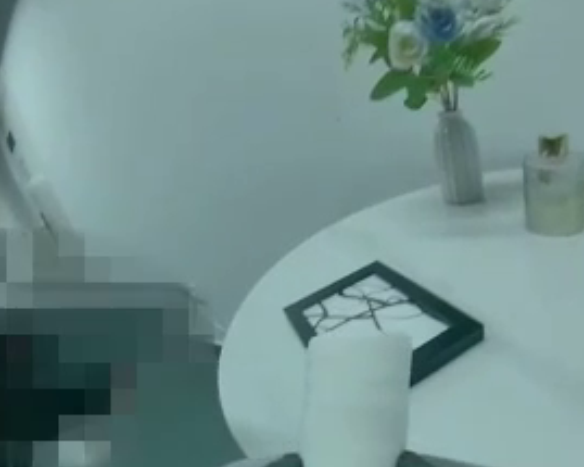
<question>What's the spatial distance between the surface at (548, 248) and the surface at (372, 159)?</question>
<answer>~18.5 inches.</answer>
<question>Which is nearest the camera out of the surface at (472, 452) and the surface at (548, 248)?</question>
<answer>The surface at (472, 452).</answer>
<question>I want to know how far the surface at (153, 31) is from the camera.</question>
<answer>~36.4 inches.</answer>
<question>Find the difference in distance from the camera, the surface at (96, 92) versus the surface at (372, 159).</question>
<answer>~22.9 inches.</answer>
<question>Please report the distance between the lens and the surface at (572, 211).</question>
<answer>~10.1 inches.</answer>
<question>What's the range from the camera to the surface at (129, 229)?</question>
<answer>~64.1 inches.</answer>
